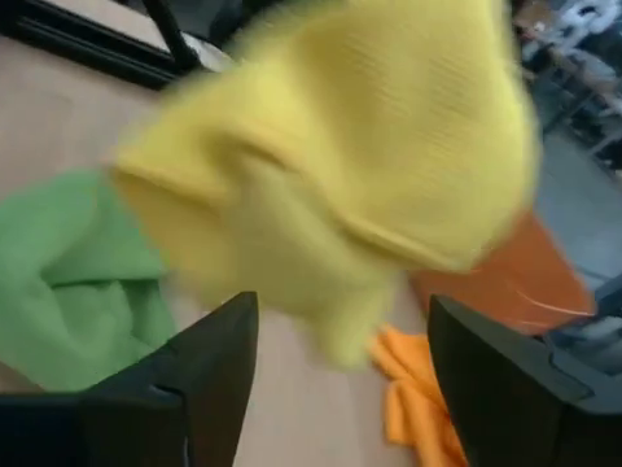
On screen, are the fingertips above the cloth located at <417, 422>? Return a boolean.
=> True.
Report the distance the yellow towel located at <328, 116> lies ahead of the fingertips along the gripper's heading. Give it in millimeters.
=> Approx. 27 millimeters.
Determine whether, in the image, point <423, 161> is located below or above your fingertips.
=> In the image, point <423, 161> is above the fingertips.
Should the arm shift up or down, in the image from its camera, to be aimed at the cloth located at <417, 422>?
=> That's a move down.
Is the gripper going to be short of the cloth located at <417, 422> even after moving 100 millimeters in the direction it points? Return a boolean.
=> true
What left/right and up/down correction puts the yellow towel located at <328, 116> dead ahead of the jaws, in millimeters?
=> Adjust 4 millimeters left and 46 millimeters up.
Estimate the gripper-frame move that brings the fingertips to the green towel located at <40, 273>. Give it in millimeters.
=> Using the gripper's own axes, the move from the fingertips to the green towel located at <40, 273> is 168 millimeters left, 52 millimeters down and 127 millimeters forward.
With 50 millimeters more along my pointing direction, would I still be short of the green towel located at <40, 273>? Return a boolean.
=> true
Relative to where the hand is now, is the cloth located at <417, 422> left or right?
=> Hmm, right.
